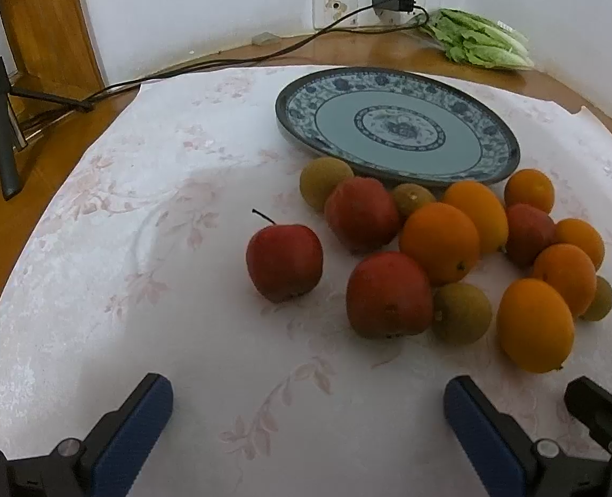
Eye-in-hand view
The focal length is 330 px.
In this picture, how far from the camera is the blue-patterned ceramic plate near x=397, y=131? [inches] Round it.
9 inches
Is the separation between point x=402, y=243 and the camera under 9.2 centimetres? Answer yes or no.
No
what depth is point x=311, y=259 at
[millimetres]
118 millimetres
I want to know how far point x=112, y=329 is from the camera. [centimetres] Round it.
12 centimetres
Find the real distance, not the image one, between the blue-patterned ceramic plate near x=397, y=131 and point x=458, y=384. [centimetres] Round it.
18 centimetres
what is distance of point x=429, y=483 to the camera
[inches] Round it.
3 inches
